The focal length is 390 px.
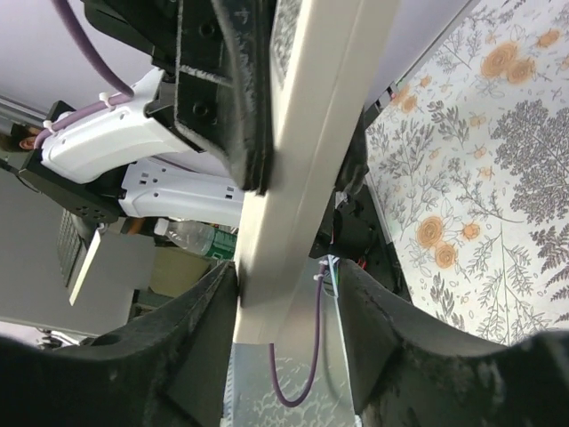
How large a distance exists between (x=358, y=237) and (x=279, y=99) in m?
0.440

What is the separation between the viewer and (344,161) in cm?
10.5

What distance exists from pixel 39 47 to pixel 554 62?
0.734 m

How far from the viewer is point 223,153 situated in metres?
0.125

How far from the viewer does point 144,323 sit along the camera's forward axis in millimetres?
83

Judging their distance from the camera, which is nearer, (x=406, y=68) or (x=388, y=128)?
(x=388, y=128)

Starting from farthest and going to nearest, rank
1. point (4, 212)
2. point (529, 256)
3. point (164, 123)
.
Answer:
point (4, 212), point (529, 256), point (164, 123)

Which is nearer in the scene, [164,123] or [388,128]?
[164,123]

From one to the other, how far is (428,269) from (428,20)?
0.420m

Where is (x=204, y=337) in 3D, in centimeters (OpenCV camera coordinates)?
(-1.8, 2.8, 8.6)

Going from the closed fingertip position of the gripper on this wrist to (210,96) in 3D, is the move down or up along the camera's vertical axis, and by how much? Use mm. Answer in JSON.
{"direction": "up", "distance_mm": 67}

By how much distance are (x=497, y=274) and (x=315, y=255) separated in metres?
0.218

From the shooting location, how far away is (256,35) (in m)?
0.111

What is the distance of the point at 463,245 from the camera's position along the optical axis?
40.9 cm

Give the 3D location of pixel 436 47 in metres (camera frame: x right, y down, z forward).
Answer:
(0.228, -0.248, 0.572)

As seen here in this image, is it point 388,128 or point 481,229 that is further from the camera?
point 388,128

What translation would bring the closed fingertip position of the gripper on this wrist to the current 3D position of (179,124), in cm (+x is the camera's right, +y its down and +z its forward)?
(-4.4, -5.6, 0.7)

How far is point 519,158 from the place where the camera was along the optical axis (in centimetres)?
38.7

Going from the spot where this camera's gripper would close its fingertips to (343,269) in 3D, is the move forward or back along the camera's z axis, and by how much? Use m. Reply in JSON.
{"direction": "back", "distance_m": 0.021}

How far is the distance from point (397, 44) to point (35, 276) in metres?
2.089

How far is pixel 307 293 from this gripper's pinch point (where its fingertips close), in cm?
50.4

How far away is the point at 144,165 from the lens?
47.2 cm

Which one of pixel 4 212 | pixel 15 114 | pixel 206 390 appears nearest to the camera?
pixel 206 390

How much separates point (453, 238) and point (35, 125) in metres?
0.733

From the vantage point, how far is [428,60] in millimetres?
577

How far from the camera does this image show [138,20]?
21.9cm

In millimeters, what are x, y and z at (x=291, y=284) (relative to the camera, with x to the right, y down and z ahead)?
(2, 24, 133)
